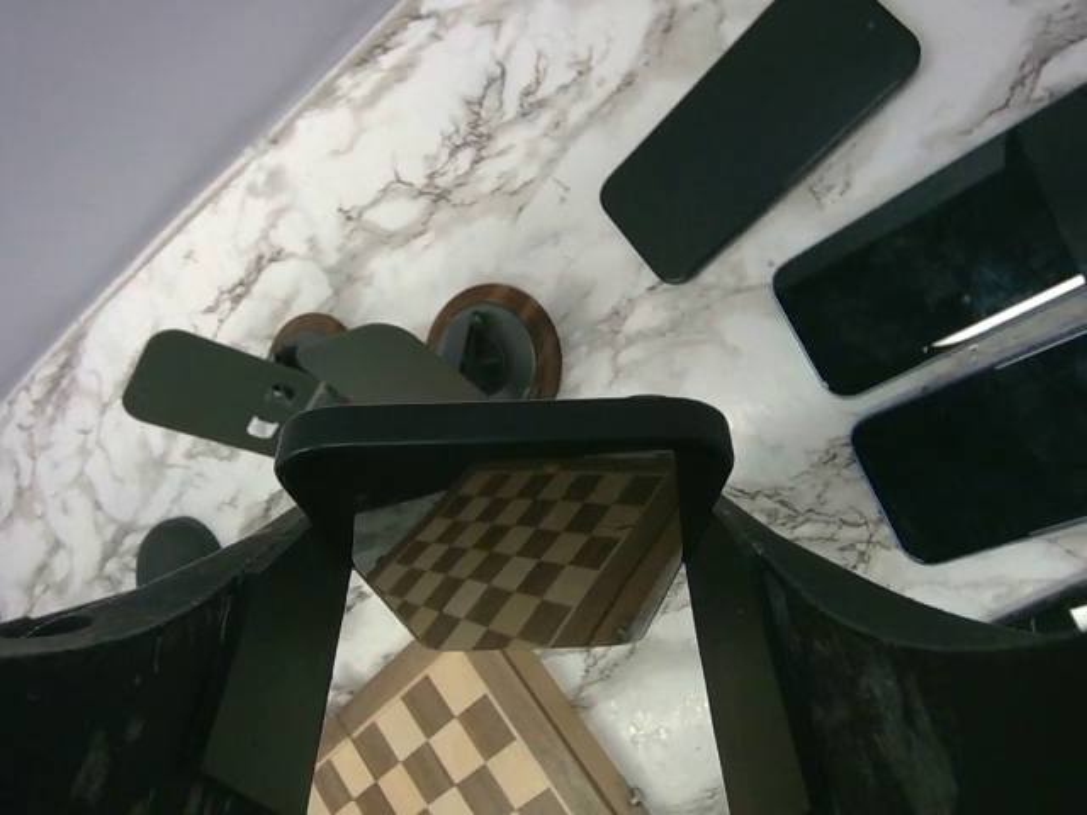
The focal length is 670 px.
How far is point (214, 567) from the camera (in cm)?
9.9
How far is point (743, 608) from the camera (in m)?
0.099
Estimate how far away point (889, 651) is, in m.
0.057
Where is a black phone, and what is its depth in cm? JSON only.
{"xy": [975, 247], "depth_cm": 27.2}
